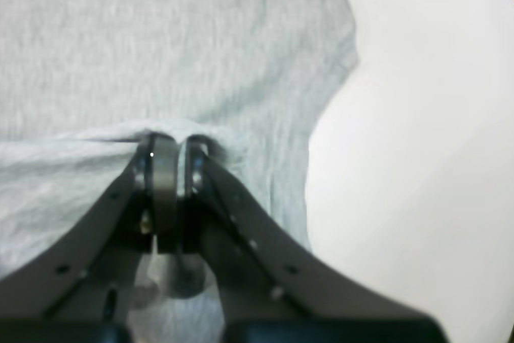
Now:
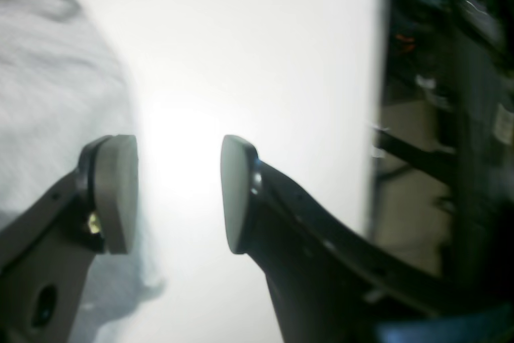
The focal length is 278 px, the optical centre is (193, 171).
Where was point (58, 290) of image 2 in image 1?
on the gripper
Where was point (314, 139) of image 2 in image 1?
[421, 61]
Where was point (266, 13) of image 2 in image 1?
out of view
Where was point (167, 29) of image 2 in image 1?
out of view
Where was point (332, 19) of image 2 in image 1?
out of view
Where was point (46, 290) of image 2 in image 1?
on the gripper
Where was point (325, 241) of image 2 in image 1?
on the gripper
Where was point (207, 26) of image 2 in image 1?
out of view
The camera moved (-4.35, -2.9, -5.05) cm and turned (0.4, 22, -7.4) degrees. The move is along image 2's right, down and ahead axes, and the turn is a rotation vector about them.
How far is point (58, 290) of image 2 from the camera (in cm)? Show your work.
In image 1: it moves with the camera, so can't triangulate
Depth by eye ≈ 7.4 cm
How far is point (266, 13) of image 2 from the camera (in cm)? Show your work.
In image 1: out of view, so can't triangulate
Depth by eye ≈ 28.0 cm
